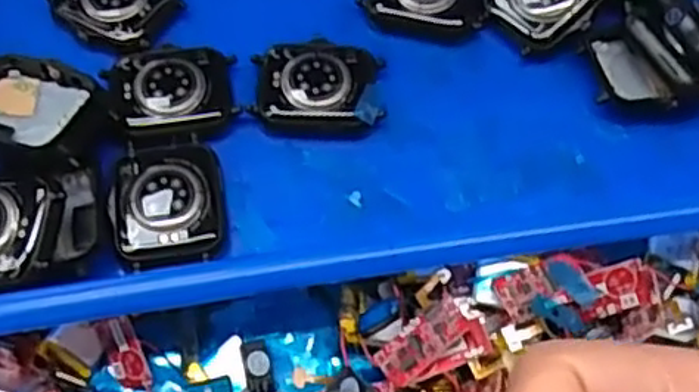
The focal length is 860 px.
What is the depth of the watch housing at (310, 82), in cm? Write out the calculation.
Endpoints: (251, 108), (383, 108)
Real span ≈ 4.8 cm
Span in pixels = 383 - 251 = 132 px
Depth = focal length * real span / span in pixels = 860 * 4.8 / 132 = 31.3 cm
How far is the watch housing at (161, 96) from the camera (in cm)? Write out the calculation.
Endpoints: (107, 95), (233, 95)
Real span ≈ 4.4 cm
Span in pixels = 233 - 107 = 126 px
Depth = focal length * real span / span in pixels = 860 * 4.4 / 126 = 30.0 cm
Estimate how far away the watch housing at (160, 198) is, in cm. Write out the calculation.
Endpoints: (167, 144), (167, 265)
Real span ≈ 4.0 cm
Span in pixels = 265 - 144 = 121 px
Depth = focal length * real span / span in pixels = 860 * 4.0 / 121 = 28.4 cm
